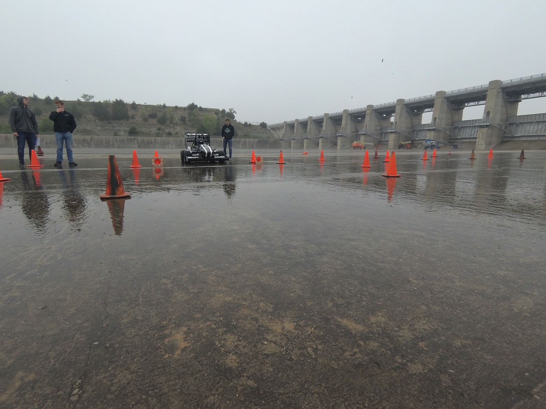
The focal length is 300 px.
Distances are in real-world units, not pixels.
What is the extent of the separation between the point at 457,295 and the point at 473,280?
1.12 feet

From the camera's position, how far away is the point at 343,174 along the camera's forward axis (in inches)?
376

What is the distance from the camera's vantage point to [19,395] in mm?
1262

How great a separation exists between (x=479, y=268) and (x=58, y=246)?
3824mm

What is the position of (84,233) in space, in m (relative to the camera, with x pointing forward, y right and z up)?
(3.29, -2.08, -0.31)

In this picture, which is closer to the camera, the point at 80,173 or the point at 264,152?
the point at 80,173

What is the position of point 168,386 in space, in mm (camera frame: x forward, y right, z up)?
(1328, -457, -799)

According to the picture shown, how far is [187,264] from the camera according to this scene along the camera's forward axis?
2.51 metres

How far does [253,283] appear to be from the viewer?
2212mm

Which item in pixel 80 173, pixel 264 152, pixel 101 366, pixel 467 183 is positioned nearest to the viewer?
pixel 101 366

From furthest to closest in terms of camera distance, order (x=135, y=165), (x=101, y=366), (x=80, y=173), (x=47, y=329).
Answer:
(x=135, y=165)
(x=80, y=173)
(x=47, y=329)
(x=101, y=366)

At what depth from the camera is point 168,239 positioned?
3098 mm

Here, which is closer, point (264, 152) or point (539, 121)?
point (264, 152)

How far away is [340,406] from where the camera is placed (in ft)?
4.06

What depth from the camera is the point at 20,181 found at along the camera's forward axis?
6.87 m

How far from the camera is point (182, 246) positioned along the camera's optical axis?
293 centimetres

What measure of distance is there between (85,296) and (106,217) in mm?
2224

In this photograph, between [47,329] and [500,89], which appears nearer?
[47,329]

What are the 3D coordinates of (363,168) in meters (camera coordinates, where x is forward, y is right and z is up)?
(11.45, 3.52, 1.42)

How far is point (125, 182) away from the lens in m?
7.22

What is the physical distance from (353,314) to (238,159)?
51.3 feet

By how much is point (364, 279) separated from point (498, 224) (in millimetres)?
2602

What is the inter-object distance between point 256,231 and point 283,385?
2.17 metres
